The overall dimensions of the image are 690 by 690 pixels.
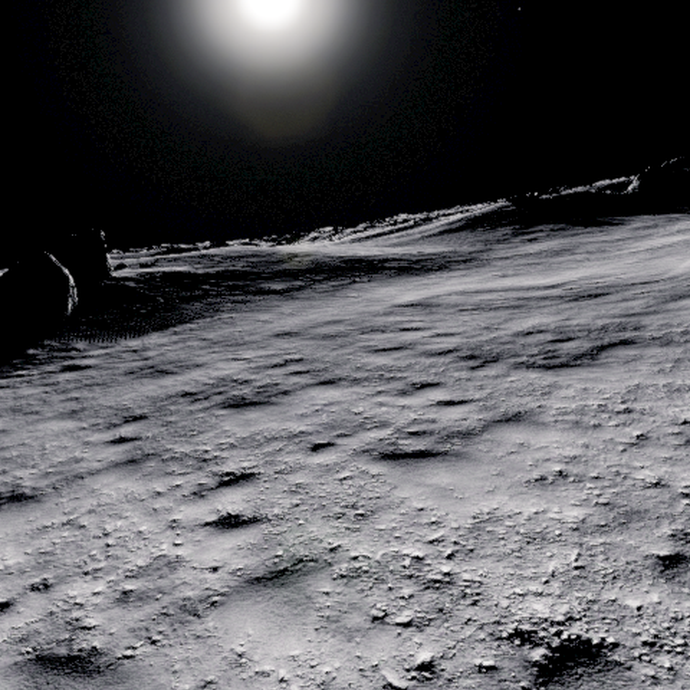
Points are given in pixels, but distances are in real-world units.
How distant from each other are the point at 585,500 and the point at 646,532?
58 cm

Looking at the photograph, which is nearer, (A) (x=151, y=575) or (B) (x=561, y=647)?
(B) (x=561, y=647)

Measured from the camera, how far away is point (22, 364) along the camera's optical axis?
15205 mm

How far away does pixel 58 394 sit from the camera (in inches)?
456

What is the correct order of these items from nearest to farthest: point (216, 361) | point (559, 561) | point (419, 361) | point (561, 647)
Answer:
point (561, 647), point (559, 561), point (419, 361), point (216, 361)

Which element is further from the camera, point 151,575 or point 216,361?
point 216,361

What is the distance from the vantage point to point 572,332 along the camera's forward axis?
10.9 meters

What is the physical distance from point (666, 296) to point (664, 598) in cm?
1137

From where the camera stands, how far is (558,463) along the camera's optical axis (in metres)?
5.48

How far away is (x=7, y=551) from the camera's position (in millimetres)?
5077

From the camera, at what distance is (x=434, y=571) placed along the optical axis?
401 cm

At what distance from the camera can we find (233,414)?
8.64 m

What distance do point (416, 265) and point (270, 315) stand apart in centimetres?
1051

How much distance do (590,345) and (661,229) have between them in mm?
22787

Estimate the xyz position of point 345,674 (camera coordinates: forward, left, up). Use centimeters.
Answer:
(315, 1, -216)

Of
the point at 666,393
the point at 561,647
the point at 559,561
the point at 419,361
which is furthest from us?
the point at 419,361

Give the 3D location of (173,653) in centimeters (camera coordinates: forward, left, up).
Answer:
(345, 130, -229)

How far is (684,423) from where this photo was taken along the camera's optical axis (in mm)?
6009

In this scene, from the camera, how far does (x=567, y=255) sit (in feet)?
75.5

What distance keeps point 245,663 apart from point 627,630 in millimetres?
2564

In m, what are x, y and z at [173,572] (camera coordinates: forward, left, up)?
(4.36, 1.65, -2.16)

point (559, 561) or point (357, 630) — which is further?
point (559, 561)

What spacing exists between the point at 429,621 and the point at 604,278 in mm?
15922
